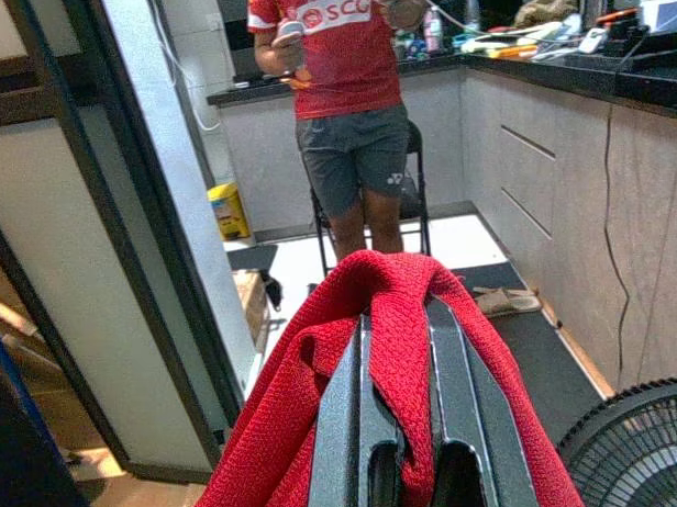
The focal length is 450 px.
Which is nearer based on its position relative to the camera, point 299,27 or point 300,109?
point 299,27

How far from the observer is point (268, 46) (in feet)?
4.05

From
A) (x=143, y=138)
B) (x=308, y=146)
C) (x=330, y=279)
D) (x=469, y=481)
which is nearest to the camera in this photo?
(x=469, y=481)

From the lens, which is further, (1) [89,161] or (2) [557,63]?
(2) [557,63]

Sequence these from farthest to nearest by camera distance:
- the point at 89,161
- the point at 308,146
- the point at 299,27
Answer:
the point at 308,146
the point at 299,27
the point at 89,161

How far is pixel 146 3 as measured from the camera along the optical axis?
972mm

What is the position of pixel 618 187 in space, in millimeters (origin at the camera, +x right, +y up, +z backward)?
(586, 139, -922)

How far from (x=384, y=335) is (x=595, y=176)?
1.11 m

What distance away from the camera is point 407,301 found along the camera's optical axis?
3.51 inches

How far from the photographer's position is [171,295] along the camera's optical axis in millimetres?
1005

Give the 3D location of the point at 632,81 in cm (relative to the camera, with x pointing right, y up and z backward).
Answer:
(54.2, 31.7, -80.9)

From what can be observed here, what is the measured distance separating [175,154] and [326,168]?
43.0 cm

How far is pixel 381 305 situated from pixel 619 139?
101.2cm

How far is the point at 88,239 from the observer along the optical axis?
2.763ft

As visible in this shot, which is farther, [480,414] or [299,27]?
[299,27]

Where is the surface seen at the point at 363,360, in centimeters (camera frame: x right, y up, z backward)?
(0.5, -1.9, -8.2)

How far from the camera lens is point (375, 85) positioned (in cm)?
121.2

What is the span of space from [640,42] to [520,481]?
3.434 ft

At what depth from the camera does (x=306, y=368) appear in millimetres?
102

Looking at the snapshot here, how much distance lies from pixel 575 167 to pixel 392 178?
0.47m

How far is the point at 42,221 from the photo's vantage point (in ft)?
2.76

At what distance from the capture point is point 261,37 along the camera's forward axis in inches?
49.44

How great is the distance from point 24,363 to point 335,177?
92.5 centimetres
